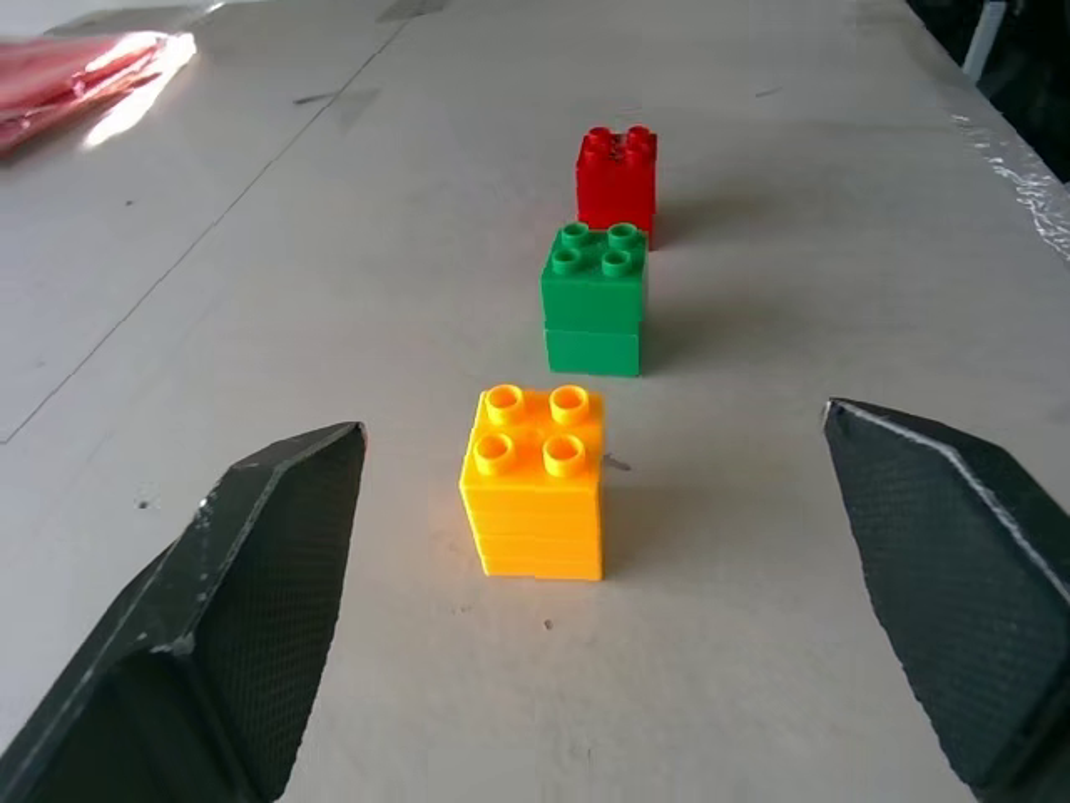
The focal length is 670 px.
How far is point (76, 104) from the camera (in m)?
0.424
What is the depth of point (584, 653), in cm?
14.4
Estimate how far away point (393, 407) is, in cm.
20.6
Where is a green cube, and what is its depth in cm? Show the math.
Location: (596, 268)
Endpoints: (542, 276), (646, 276)
Apparent size = 646 - 542 = 104 px
Real size ≈ 3.1 cm
Depth = focal length × real size / apparent size = 670 × 3.1 / 104 = 20.0 cm
